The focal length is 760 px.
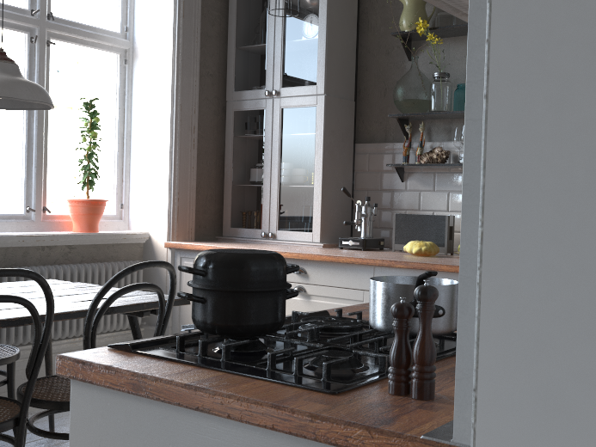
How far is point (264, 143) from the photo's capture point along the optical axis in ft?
16.1

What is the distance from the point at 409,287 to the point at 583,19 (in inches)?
28.8

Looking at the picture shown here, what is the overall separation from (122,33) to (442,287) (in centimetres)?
405

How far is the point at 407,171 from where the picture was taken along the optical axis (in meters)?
4.68

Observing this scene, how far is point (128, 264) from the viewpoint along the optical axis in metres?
4.71

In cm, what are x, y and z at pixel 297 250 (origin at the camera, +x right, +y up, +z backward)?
(0, -15, -428)

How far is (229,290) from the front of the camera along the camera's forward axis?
1.30 metres

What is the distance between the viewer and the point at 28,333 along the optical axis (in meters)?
4.16

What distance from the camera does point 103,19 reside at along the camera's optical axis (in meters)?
9.20

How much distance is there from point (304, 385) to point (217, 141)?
413cm

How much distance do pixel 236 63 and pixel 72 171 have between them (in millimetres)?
4510

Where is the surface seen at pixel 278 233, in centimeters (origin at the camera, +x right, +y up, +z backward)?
(-12, -6, -482)

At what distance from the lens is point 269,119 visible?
4.86 meters

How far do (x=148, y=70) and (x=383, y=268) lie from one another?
2117 millimetres

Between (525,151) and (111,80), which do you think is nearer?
(525,151)

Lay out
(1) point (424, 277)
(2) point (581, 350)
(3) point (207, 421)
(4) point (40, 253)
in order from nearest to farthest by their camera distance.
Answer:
(2) point (581, 350) → (3) point (207, 421) → (1) point (424, 277) → (4) point (40, 253)

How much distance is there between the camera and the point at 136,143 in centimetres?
496

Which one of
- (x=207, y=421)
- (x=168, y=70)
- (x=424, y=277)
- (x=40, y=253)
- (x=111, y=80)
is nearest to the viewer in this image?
(x=207, y=421)

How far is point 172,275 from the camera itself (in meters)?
2.68

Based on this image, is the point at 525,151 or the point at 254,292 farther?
the point at 254,292

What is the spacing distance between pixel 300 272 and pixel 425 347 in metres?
3.07

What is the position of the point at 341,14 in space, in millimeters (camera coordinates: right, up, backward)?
(273, 1300, -4718)
